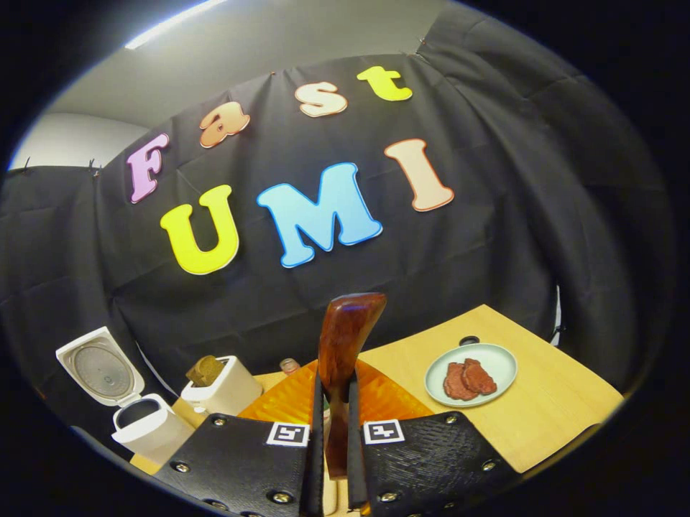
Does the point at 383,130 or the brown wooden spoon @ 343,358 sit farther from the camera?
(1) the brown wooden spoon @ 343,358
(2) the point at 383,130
2
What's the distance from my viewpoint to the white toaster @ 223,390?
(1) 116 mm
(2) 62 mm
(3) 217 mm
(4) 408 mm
4
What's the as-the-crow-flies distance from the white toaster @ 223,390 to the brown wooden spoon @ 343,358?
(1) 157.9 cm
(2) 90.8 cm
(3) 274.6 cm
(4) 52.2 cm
4
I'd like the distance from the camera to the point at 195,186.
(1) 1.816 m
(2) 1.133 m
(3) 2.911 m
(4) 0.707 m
4
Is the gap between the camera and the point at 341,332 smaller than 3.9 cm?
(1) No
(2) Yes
1
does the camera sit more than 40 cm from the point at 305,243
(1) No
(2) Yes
2
